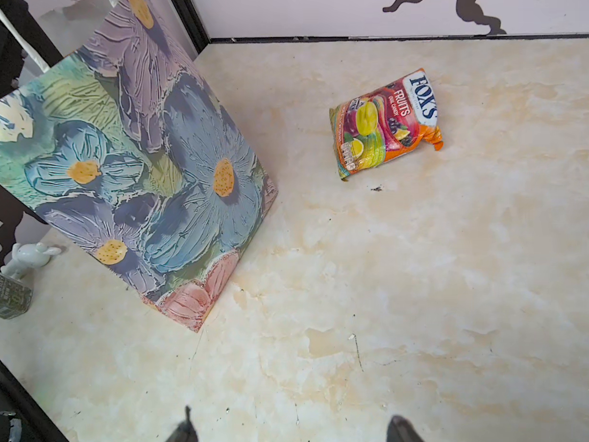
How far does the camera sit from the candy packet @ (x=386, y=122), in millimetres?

407 mm

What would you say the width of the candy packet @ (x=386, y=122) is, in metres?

0.129 m

